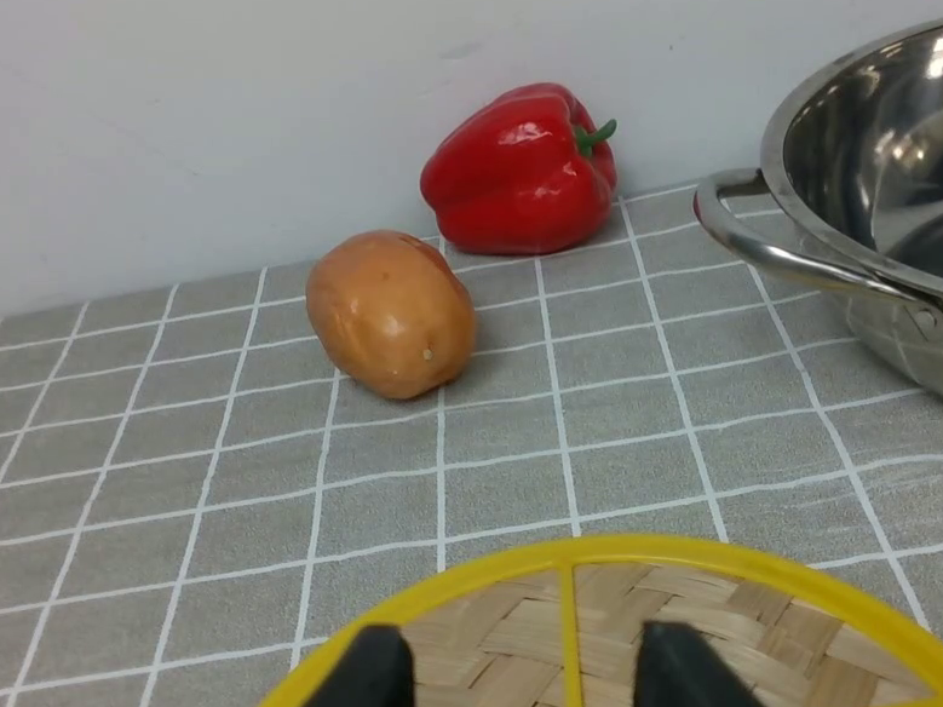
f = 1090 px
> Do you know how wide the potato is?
2.3in.
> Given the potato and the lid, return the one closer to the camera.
The lid.
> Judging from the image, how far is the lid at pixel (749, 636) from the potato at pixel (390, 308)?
7.1in.
